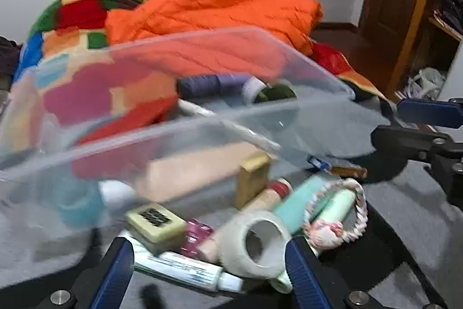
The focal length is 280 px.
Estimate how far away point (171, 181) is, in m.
0.182
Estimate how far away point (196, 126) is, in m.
0.154
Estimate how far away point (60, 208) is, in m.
0.161
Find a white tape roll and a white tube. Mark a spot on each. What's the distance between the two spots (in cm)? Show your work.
White tape roll: at (254, 239), depth ≈ 15.9 cm
White tube: at (168, 265), depth ≈ 15.7 cm
Offset across the image ≈ 5.3 cm
Depth offset = 15.9 - 15.7 = 0.2 cm
Total distance = √(offset across the image² + depth offset²) = √(5.3² + 0.2²) = 5.3 cm
